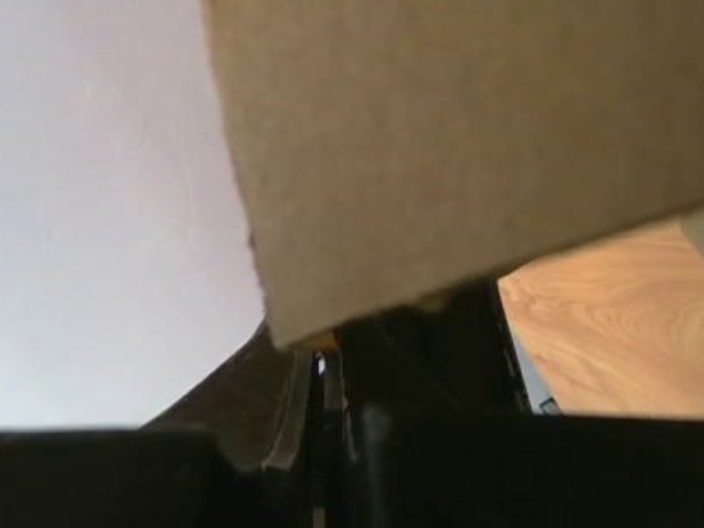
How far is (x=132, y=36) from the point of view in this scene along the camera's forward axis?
0.667 metres

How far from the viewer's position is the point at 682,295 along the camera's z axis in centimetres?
32.9

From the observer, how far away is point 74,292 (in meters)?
0.687

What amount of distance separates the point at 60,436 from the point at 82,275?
696mm

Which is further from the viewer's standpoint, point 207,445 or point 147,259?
point 147,259

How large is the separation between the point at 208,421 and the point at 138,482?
47 mm

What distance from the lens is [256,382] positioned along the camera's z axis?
0.092m

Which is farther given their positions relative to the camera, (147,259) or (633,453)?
(147,259)

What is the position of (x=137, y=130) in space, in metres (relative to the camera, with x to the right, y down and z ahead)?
(-0.204, -0.127, 0.678)

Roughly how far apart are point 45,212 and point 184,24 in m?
0.221

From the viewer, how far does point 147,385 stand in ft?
2.321

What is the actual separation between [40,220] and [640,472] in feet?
2.336

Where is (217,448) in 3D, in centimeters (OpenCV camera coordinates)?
(-0.7, 1.0, 4.1)

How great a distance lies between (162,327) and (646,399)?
0.437 meters

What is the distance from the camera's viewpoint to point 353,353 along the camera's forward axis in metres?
0.101

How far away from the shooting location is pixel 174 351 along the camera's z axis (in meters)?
0.708

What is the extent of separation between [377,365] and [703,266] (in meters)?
0.243

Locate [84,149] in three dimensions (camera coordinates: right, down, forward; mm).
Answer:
(-252, -108, 673)

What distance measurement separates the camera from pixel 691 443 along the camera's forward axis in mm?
35

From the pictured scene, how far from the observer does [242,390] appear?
0.089m
